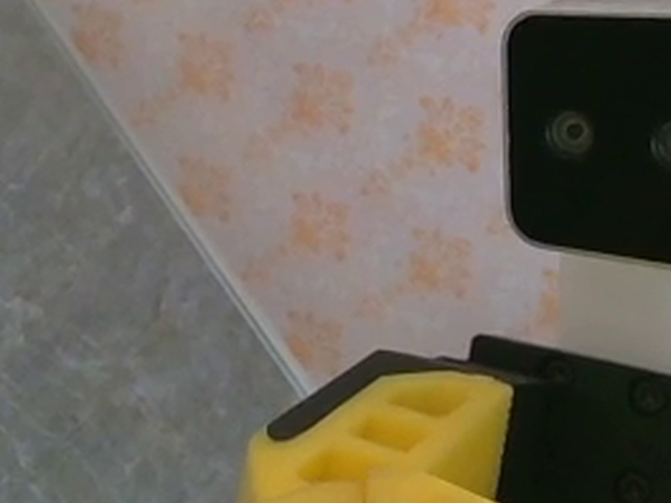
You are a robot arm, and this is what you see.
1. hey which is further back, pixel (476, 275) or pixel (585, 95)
Pixel (476, 275)
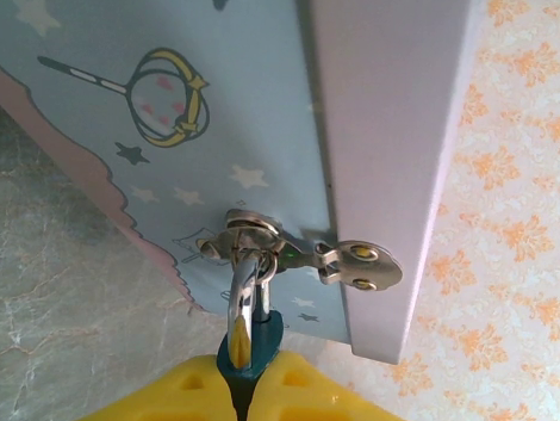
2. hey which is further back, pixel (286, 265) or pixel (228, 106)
Pixel (286, 265)
